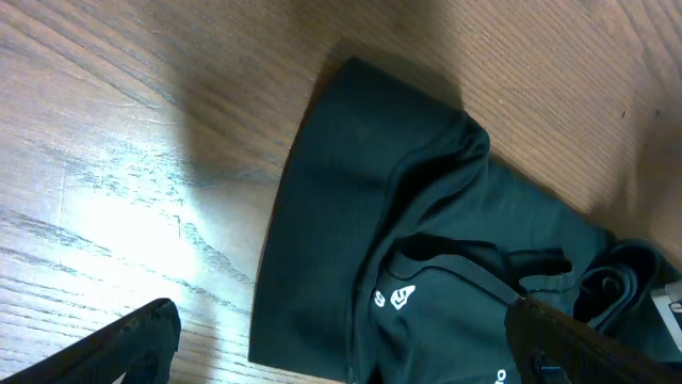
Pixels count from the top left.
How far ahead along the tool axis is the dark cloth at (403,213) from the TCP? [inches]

Roughly 4.4 inches

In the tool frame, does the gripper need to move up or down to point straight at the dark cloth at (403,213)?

Down

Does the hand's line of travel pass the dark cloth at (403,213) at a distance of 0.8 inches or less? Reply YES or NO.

NO

